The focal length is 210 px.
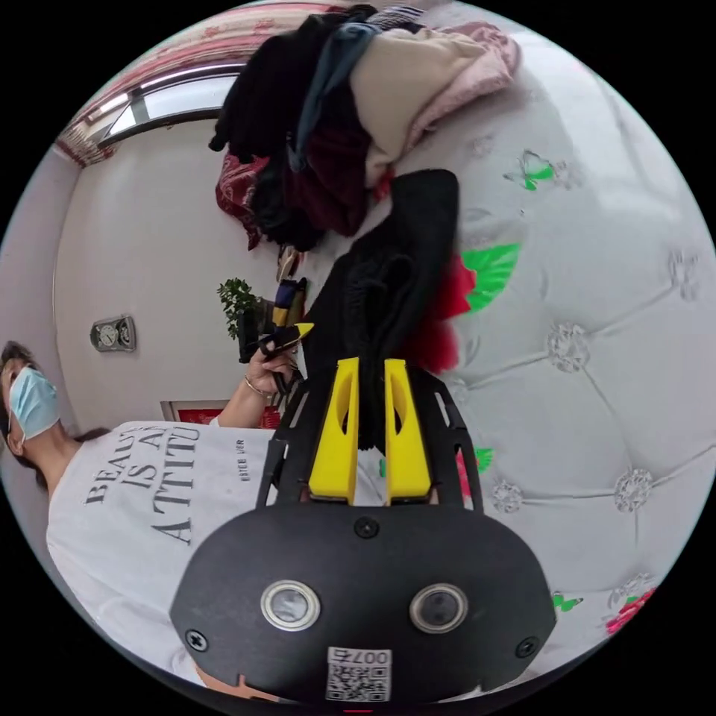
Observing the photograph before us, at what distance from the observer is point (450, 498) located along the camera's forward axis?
54 mm

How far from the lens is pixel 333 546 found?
0.039 m

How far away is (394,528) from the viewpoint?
0.043 meters

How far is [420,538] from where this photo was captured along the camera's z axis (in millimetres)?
40

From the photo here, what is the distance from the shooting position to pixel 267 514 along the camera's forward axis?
4.5 cm
